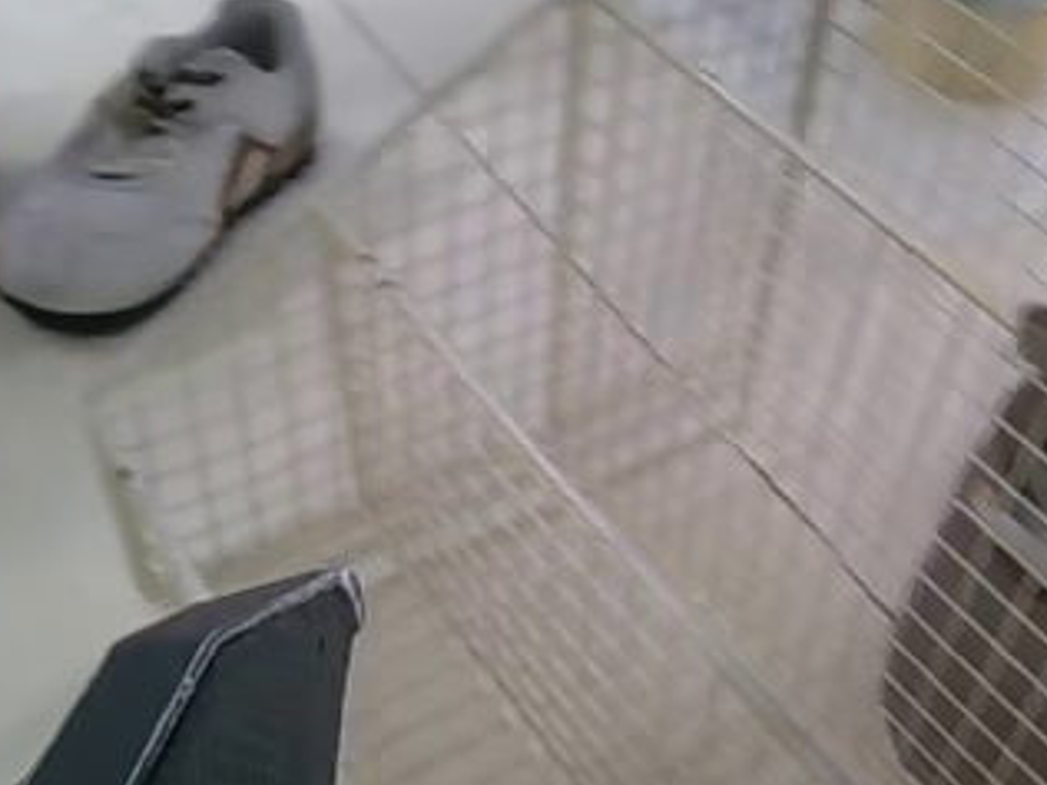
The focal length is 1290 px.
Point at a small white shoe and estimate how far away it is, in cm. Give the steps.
Location: (203, 127)
Edge pixels: (23, 309), (304, 28)
Span in pixels = √((304 − 23)² + (309 − 28)²) = 397 px
Actual span ≈ 15.2 cm
Depth = focal length × actual span / span in pixels = 1290 × 15.2 / 397 = 49.4 cm
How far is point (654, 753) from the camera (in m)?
0.388
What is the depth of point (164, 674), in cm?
7.4
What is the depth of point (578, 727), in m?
0.390
